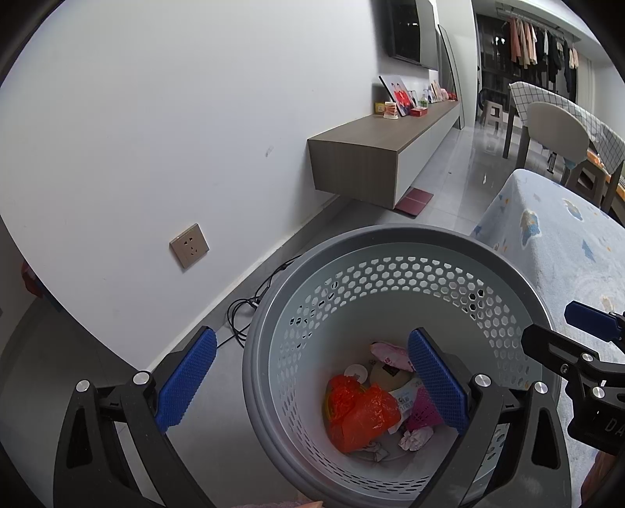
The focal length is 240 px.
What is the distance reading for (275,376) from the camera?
17.6cm

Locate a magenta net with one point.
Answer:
(424, 408)

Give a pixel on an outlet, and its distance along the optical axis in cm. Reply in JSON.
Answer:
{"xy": [190, 245], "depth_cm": 53.7}

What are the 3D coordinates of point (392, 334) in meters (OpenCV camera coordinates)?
(0.117, 0.107, 0.329)

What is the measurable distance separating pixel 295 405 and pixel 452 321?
21.4 cm

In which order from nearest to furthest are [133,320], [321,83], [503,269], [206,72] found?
[503,269] < [206,72] < [133,320] < [321,83]

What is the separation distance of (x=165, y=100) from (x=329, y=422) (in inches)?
26.67

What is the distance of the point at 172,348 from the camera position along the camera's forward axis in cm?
58.3

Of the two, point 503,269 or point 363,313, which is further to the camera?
point 363,313

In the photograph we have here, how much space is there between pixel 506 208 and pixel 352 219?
2.303 ft

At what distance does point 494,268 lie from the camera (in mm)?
194

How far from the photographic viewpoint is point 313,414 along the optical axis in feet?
0.88

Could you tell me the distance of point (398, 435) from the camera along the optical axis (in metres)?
0.29

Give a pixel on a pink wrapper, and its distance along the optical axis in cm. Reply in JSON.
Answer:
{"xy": [387, 354], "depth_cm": 33.6}

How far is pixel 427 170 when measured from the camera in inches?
53.73

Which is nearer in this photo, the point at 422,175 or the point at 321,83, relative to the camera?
the point at 321,83

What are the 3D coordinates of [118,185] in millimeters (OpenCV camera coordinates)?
(-400, -158, 353)

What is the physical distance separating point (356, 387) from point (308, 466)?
232mm

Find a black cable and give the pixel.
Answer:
(230, 315)

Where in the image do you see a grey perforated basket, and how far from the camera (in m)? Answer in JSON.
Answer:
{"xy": [391, 231], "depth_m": 0.241}

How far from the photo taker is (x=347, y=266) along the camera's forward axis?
0.831 ft

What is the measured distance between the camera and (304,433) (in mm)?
171

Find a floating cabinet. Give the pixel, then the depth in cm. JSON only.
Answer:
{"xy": [371, 156], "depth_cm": 66.7}
